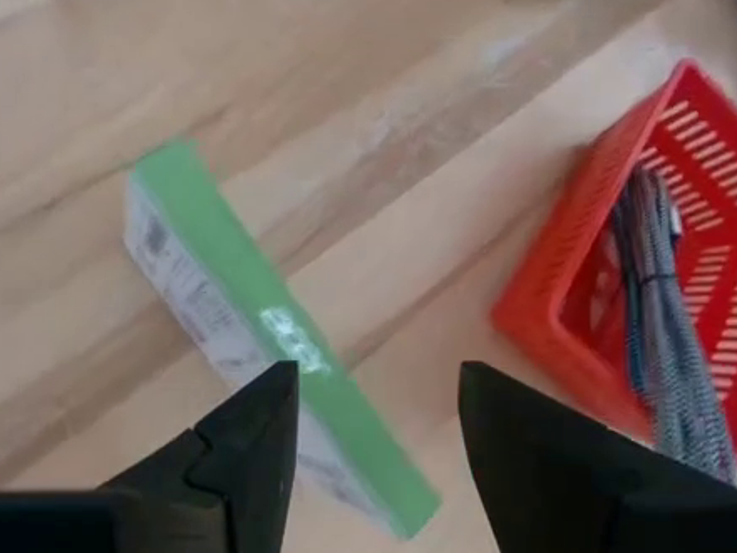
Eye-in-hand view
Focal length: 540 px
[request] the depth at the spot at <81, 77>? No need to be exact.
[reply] roughly 20 cm
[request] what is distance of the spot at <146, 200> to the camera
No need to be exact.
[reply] roughly 13 cm
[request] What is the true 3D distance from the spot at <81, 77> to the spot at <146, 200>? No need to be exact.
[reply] roughly 10 cm
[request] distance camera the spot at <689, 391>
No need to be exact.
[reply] roughly 20 cm
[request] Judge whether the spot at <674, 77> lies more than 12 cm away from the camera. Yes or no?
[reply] yes
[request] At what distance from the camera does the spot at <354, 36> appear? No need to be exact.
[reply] roughly 25 cm
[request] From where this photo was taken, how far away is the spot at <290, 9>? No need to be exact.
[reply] roughly 24 cm
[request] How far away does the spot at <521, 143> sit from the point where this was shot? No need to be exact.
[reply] roughly 28 cm
